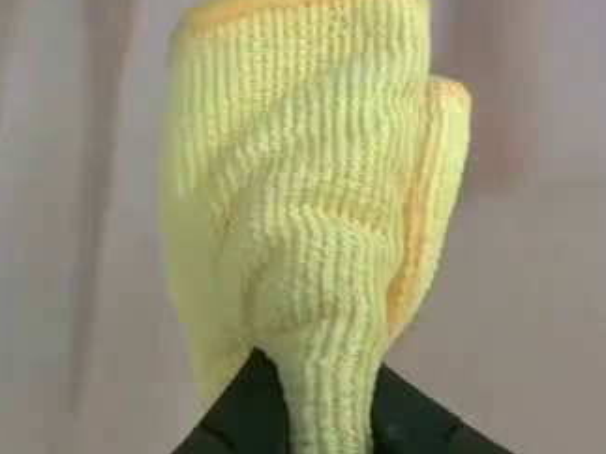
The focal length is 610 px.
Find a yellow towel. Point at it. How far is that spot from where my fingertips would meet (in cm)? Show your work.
Where the fingertips would meet: pixel (323, 373), depth ≈ 10.9 cm
Yellow towel: pixel (316, 130), depth ≈ 10.2 cm
Forward = object depth - fingertip depth = 10.2 - 10.9 = -0.7 cm
Right of the fingertips ≈ -0.2 cm
Down from the fingertips ≈ -4.2 cm
Total distance = √(forward² + right² + down²) = √((-0.7)² + (-0.2)² + (-4.2)²) = 4.3 cm
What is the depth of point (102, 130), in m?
0.21
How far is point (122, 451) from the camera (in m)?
0.17
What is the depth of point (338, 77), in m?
0.10
